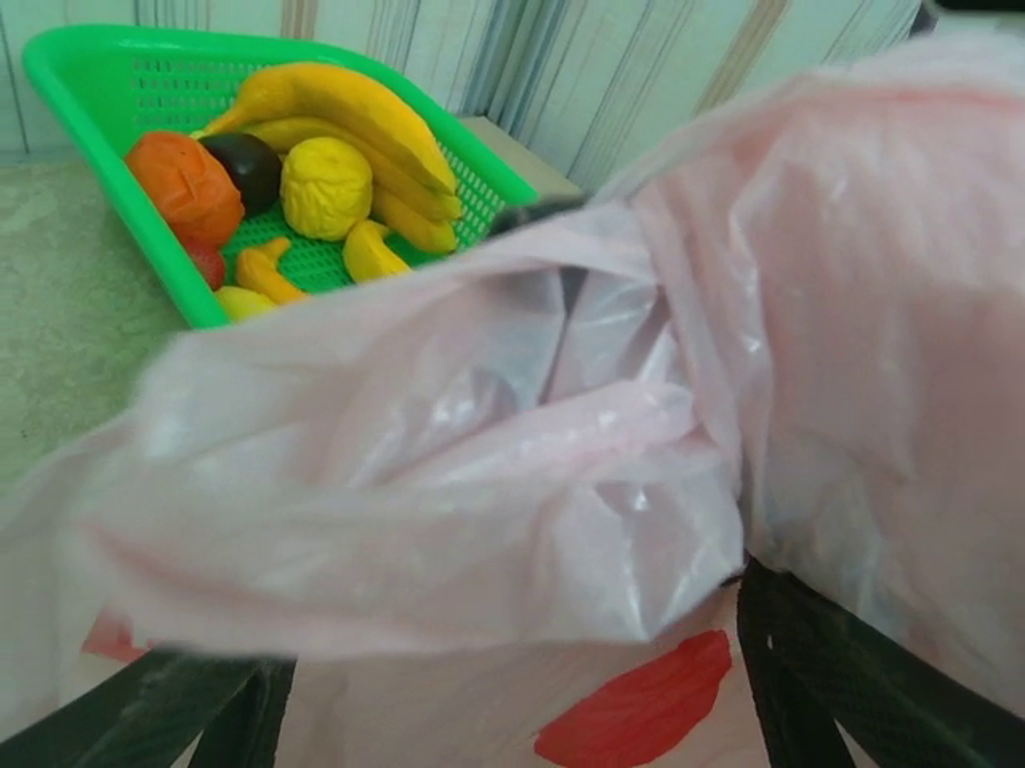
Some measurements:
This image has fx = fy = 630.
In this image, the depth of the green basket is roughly 412 millimetres.
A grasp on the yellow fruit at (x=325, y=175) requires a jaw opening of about 62 millimetres.
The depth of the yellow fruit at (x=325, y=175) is 440 millimetres.
